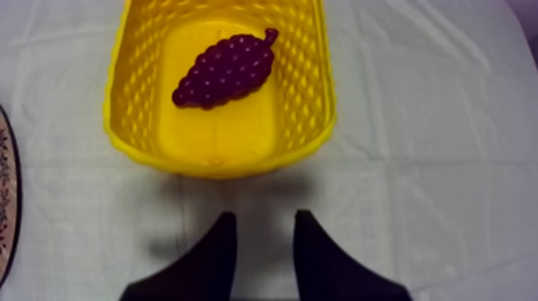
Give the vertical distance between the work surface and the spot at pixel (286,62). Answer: 2.7 cm.
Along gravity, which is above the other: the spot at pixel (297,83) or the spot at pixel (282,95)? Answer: The spot at pixel (297,83).
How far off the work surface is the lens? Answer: 31.5 cm.
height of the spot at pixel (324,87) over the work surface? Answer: 8.8 cm.
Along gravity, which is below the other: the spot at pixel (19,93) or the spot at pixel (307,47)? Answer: The spot at pixel (19,93).
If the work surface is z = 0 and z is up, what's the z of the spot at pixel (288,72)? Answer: 3.2 cm.
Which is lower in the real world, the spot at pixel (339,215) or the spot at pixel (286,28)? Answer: The spot at pixel (339,215).
